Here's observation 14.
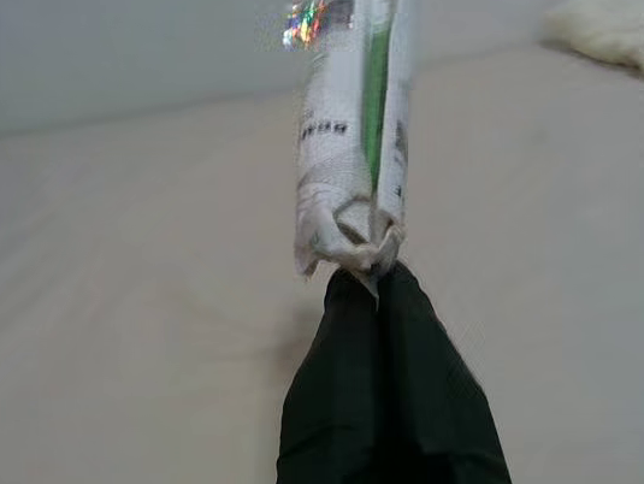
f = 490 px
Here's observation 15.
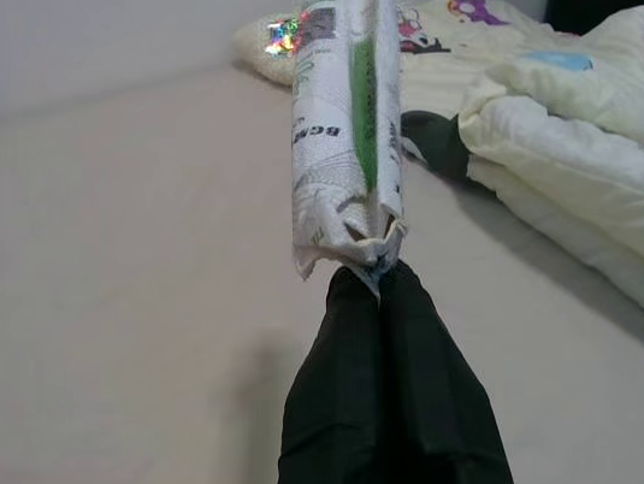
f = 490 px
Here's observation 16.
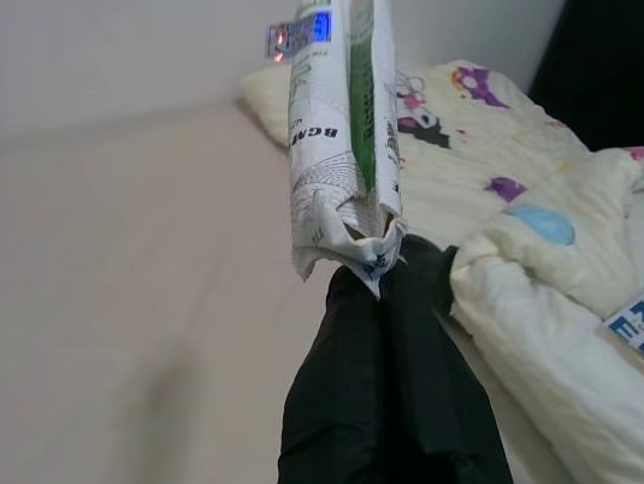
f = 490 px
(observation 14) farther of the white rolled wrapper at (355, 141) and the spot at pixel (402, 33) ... The spot at pixel (402, 33).
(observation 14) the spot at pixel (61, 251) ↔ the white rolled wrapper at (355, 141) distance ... 454 mm.
